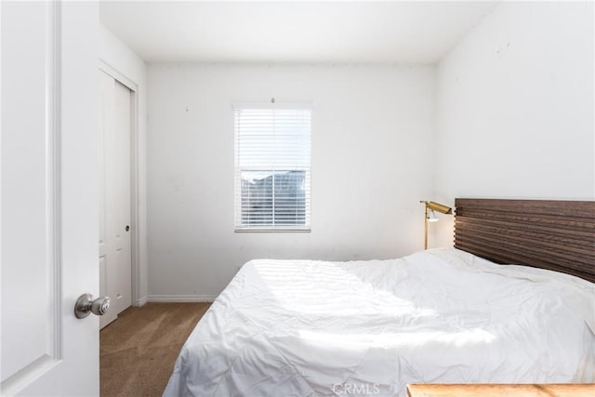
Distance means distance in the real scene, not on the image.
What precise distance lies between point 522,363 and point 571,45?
1.75 metres

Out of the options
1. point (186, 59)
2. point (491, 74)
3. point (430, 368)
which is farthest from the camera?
point (186, 59)

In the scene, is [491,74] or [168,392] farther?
[491,74]

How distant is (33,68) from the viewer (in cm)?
59

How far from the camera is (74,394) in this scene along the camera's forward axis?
0.70 metres

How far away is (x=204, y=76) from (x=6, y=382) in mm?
3349

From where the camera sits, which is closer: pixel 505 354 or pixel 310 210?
pixel 505 354

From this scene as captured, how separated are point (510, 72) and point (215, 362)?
2664 mm

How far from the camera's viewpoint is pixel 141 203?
3344 millimetres

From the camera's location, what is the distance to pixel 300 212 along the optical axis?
351 cm

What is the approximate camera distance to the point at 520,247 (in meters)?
2.07

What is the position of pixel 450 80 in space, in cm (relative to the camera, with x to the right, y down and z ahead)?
(154, -119, 313)

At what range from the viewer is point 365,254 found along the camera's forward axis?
3.47 m

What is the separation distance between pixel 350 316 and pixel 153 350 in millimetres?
1691

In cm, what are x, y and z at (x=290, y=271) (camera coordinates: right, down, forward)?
(-6, 59, 255)

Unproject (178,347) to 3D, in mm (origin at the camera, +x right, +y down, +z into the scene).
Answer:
(-938, 1168, 2445)

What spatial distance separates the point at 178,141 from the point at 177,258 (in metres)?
1.29

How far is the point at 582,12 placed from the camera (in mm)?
1697

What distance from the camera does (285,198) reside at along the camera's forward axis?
351 cm

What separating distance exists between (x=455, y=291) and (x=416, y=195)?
5.75 ft

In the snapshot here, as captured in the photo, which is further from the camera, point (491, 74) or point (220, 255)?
point (220, 255)

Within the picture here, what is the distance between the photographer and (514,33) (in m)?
2.23

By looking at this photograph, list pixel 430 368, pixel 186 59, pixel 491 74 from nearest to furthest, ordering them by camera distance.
1. pixel 430 368
2. pixel 491 74
3. pixel 186 59
